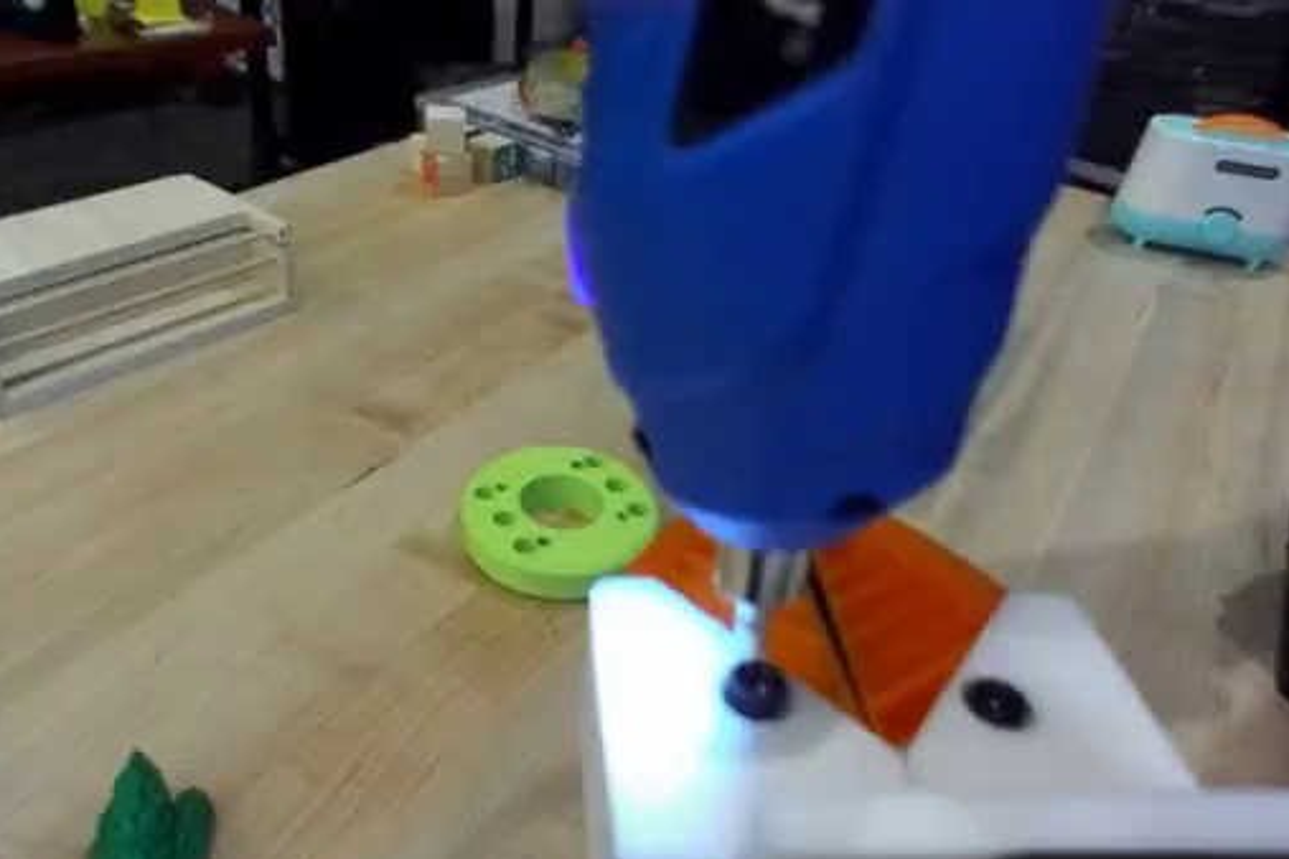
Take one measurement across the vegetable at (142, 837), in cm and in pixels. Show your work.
Physical size ≈ 3.4 cm
Opposite edges: (98, 825), (210, 857)
Size in the image = √((210 - 98)² + (857 - 825)²) = 116 px
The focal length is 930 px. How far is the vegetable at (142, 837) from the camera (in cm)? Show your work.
Distance = focal length · physical size / size in the image = 930 · 3.4 / 116 = 27.3 cm
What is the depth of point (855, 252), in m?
0.090
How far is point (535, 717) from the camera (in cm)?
34.3
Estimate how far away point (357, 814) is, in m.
0.307
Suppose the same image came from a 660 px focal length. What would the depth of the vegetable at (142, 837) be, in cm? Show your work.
Distance = focal length · physical size / size in the image = 660 · 3.4 / 116 = 19.3 cm
